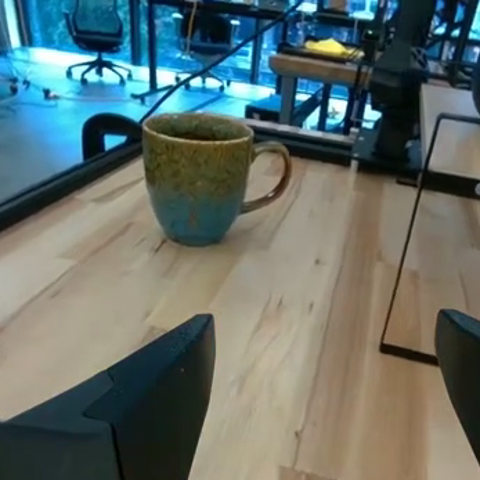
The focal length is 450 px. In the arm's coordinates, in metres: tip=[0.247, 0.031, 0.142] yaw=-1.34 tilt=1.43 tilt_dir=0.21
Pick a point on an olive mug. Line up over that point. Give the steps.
Olive mug: at (198, 176)
Going straight down, the gripper lands: below the picture
Gap right in the picture ≈ -0.077 m
Gap up in the picture ≈ 0.297 m
Picture right, in the arm's axes = (cos(yaw), sin(yaw)) = (cos(-1.34), sin(-1.34)) = (0.229, -0.973)
Picture up, in the arm's axes = (-sin(yaw), cos(yaw)) = (0.973, 0.229)
Move = gap right × picture right + gap up × picture up = -0.077 × (0.229, -0.973) + 0.297 × (0.973, 0.229) = (0.271, 0.143) m
New position = tip + move = (0.247, 0.031) + (0.271, 0.143) = (0.518, 0.174) m
Length of the move = √(0.271² + 0.143²) = 0.306 m
Lined up before moving (within 0.02 m)? 0.306 ≥ 0.02, so no
